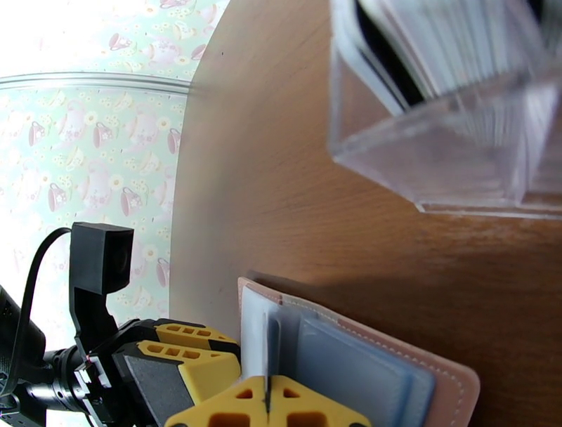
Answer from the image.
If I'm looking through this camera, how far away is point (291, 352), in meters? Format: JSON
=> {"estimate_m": 0.124}
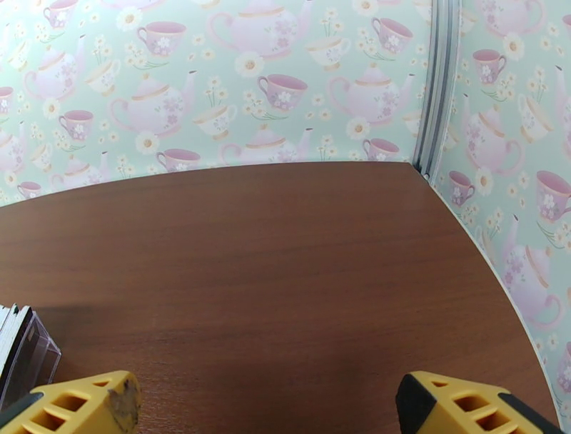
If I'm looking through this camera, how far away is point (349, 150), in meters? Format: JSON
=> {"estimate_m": 0.465}
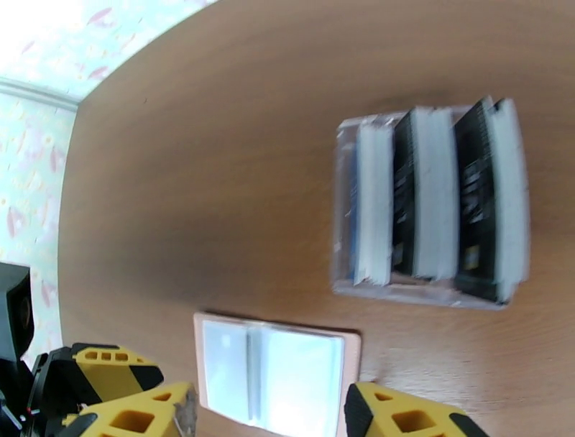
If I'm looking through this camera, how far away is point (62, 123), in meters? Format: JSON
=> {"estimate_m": 0.545}
